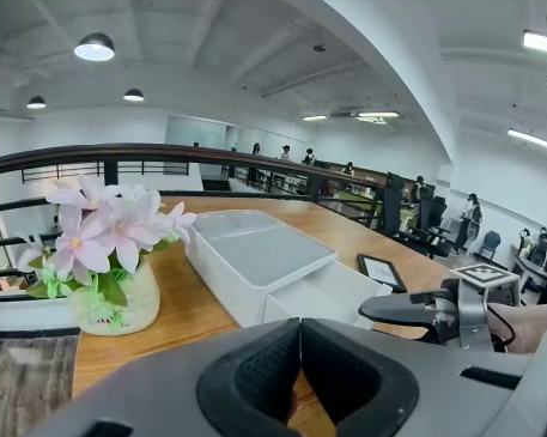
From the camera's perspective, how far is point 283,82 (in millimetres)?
4550

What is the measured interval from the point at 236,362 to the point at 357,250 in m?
0.575

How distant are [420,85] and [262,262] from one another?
2948mm

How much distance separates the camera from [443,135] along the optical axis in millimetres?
2492

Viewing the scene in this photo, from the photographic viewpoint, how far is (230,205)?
2.596ft

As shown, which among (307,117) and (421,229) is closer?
(421,229)

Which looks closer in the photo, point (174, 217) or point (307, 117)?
point (174, 217)

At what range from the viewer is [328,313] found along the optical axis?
0.882ft

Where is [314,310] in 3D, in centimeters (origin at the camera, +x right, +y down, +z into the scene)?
(6.5, 15.4, 27.1)

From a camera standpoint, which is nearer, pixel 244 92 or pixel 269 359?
pixel 269 359

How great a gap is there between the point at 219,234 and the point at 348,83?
5.137 meters

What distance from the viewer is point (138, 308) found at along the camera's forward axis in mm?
182

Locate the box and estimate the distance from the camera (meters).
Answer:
(255,252), 0.279 meters

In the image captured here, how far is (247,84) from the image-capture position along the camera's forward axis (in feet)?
16.158

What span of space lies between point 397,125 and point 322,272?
620.8 cm

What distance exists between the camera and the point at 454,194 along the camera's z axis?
357.5cm

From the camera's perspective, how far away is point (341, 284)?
292 mm

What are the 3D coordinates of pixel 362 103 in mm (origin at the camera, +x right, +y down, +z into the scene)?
(2418, -3356, 4363)
